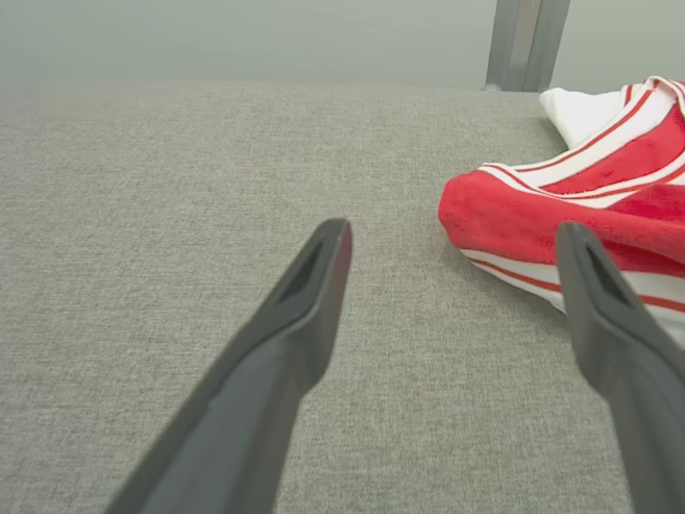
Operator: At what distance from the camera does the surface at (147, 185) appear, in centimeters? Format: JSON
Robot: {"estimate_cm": 30.0}
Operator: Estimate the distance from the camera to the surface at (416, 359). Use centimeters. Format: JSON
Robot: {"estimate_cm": 20.9}
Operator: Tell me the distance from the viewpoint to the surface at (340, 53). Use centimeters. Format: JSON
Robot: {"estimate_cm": 67.7}
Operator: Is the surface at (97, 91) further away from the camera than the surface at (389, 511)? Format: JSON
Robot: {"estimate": true}
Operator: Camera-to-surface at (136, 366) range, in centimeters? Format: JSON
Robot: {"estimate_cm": 21.7}
